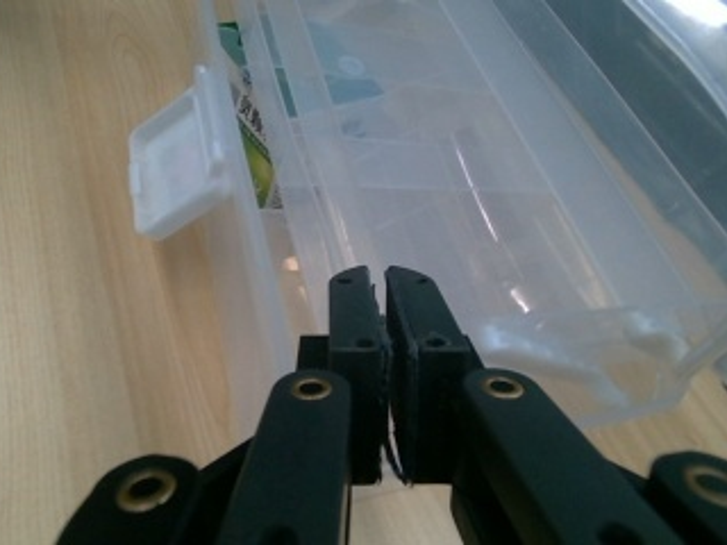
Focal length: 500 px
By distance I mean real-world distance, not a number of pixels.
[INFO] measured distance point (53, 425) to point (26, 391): 2 centimeters
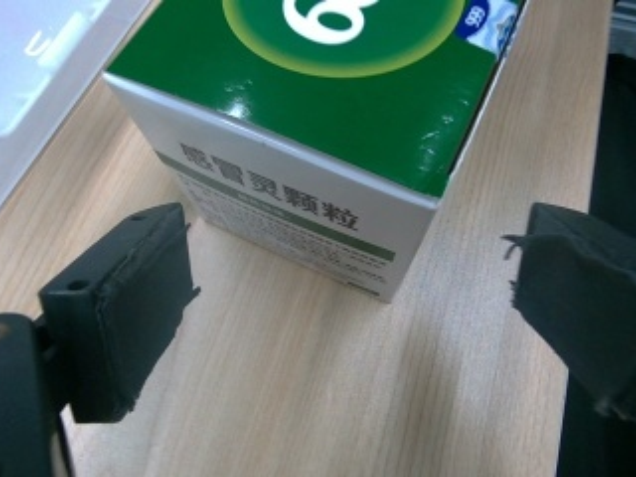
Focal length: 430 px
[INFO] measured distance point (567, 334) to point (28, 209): 18 centimeters
